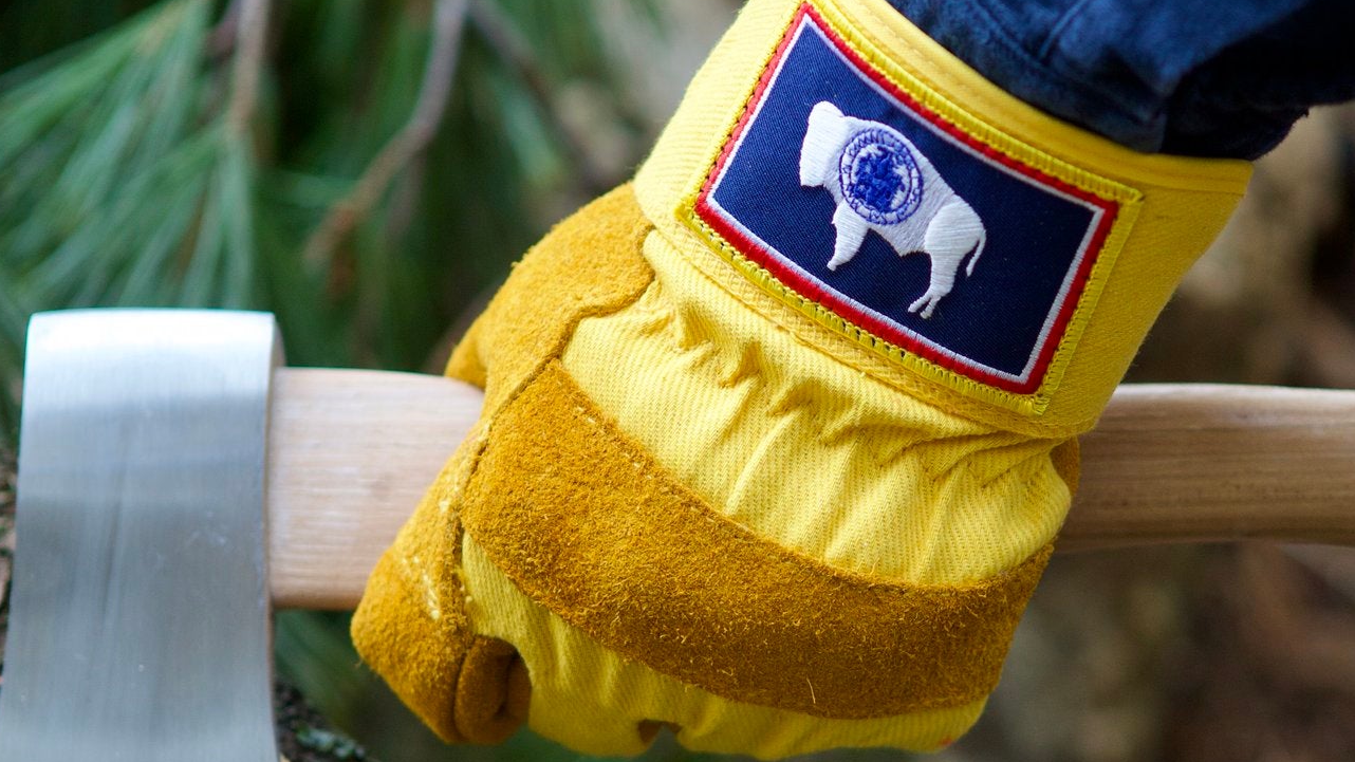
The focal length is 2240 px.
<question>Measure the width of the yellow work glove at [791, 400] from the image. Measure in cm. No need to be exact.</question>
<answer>It measures about 13 centimeters.</answer>
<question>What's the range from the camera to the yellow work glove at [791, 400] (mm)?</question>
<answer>It's roughly 485 millimeters from the lens.</answer>
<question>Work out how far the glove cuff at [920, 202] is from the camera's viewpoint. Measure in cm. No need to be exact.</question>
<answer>Depth: 47 centimeters.</answer>
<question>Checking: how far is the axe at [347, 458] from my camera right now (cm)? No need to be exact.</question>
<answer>Its depth is about 52 centimeters.</answer>
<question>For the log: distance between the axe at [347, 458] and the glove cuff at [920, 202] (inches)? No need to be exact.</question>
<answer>They're about 6 inches apart.</answer>
